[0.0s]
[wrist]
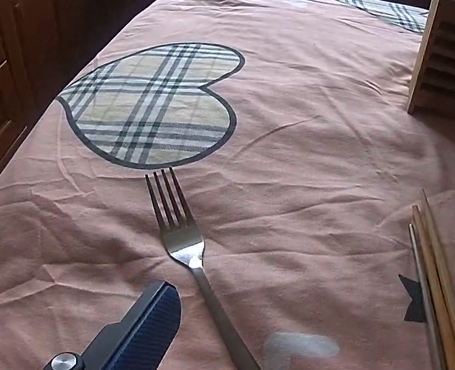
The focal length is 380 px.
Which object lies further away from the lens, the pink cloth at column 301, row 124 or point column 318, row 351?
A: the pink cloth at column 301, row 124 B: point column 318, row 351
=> A
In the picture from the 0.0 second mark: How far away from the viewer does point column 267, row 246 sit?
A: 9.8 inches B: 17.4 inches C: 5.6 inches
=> A
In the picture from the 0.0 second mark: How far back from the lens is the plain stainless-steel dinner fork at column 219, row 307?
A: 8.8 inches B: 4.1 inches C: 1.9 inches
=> A
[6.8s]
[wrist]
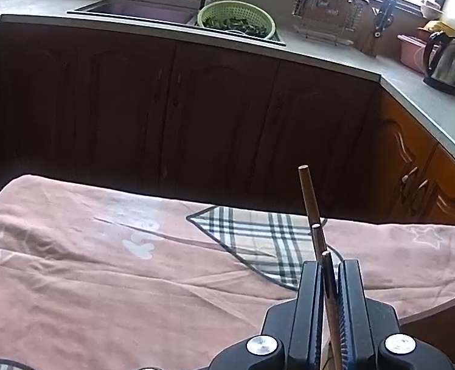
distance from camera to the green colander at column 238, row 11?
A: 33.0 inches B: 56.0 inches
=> B
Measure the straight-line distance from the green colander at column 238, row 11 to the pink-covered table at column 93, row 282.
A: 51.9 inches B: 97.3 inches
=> A
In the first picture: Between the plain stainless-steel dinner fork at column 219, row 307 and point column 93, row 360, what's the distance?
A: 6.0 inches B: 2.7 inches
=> A
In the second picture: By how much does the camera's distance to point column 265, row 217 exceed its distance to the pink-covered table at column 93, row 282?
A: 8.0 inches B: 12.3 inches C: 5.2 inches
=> C
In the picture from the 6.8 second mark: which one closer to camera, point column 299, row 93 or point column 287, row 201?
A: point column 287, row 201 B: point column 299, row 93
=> B
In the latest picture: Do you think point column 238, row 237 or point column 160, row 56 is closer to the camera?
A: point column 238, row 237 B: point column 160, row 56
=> A
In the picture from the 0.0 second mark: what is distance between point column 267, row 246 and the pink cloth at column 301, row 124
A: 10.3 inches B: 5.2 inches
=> B
